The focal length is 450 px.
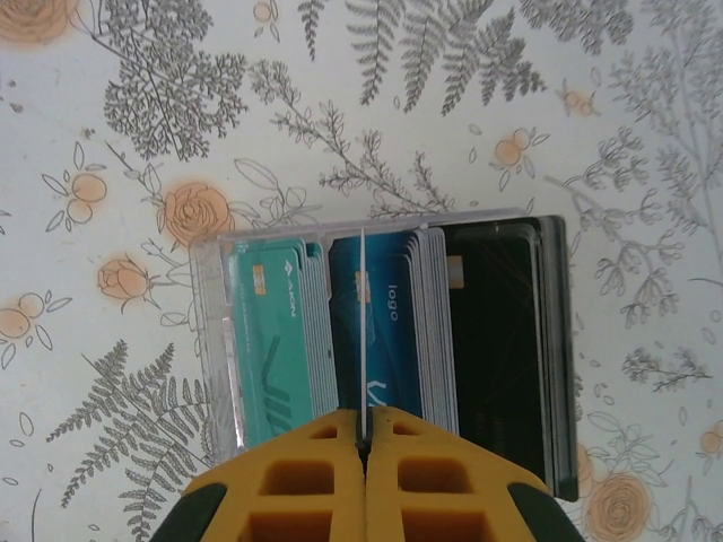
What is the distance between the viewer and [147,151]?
181mm

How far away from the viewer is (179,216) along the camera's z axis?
7.27 inches

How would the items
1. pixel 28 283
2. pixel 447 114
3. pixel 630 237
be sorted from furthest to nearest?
pixel 630 237 → pixel 447 114 → pixel 28 283

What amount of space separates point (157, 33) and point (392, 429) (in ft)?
0.600

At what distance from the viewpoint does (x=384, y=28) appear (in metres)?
0.197

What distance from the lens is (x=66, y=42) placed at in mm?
174

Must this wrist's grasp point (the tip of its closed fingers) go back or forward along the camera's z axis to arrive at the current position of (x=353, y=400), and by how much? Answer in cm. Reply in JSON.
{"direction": "forward", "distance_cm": 5.7}

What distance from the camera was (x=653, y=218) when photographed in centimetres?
22.8

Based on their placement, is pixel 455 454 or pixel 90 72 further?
pixel 90 72

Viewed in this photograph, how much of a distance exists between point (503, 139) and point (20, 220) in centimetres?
20.9

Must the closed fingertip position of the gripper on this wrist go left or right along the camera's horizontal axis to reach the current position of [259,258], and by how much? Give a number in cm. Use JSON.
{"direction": "left", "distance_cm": 3.7}

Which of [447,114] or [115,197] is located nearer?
[115,197]

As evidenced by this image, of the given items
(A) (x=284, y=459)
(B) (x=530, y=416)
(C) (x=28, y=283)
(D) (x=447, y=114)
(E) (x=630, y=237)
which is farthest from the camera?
(E) (x=630, y=237)

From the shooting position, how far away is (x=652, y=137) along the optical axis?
0.225 m

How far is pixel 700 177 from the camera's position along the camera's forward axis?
9.14 inches

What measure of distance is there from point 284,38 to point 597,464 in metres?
0.256

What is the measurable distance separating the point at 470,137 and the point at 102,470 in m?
0.217

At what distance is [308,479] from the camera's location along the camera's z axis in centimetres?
7.3

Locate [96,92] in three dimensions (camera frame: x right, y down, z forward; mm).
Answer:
(-107, -71, 177)

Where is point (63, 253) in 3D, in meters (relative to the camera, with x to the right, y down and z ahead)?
(-0.120, -0.007, 0.177)

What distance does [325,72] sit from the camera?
0.634 feet

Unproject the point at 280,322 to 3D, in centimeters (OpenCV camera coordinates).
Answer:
(-2.8, 1.8, 15.2)

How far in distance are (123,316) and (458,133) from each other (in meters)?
0.167

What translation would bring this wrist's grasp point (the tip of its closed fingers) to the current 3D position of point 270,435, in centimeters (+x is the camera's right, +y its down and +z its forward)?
(-3.6, 2.9, 7.6)

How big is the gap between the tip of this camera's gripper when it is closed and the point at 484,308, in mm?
66

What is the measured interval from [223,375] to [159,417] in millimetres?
31

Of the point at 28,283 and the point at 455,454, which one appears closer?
the point at 455,454
